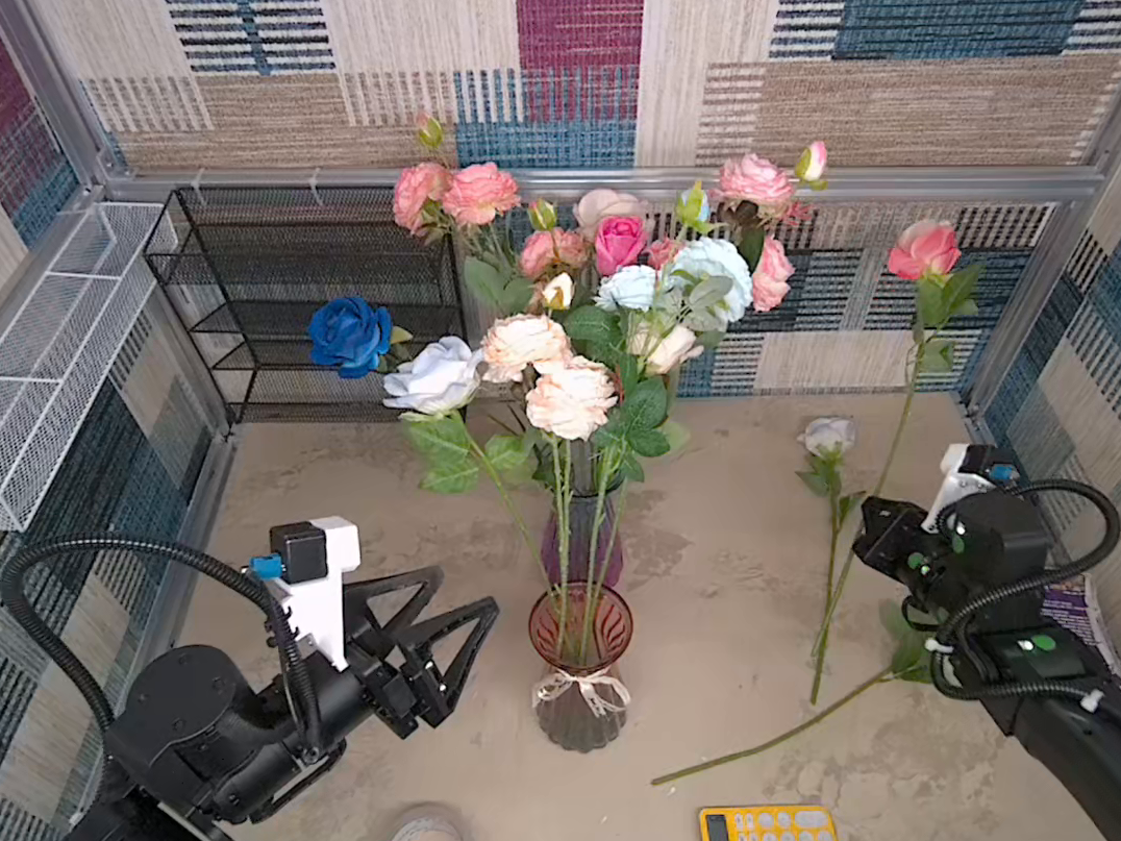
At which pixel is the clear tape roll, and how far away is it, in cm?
(417, 817), 80.1 cm
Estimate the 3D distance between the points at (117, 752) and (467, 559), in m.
0.66
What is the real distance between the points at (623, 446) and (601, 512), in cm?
6.5
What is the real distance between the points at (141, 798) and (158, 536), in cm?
70.6
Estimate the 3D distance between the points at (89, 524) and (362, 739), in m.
0.41
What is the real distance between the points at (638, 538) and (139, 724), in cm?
74.1
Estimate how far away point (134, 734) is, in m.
0.40
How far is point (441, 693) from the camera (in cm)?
51.0
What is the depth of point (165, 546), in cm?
42.5
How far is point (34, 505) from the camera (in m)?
0.68
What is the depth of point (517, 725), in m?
0.91
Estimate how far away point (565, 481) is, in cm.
71.1
